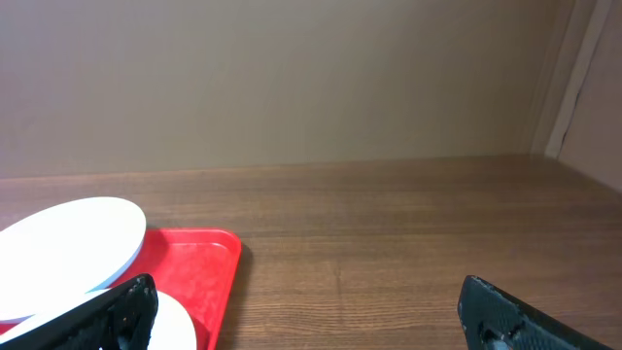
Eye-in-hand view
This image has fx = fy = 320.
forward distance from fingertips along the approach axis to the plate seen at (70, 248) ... 23.7 cm
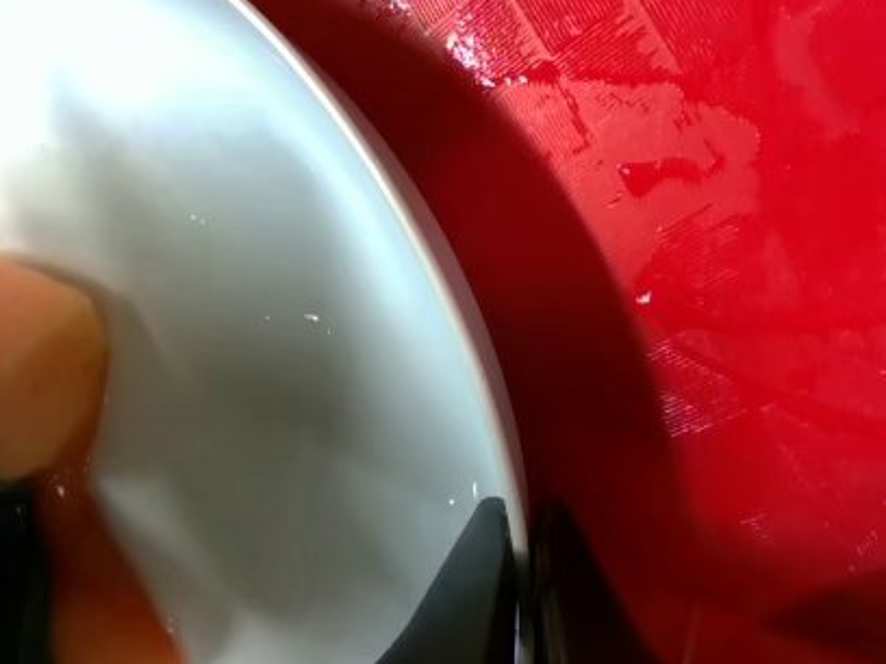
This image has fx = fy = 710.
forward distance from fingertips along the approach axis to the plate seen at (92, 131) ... 4.3 cm
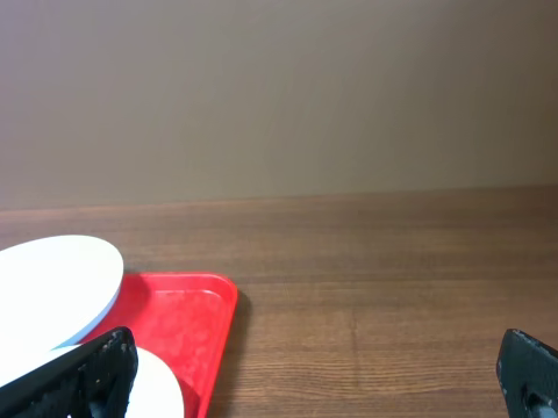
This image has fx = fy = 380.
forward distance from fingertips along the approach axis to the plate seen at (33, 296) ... 23.7 cm
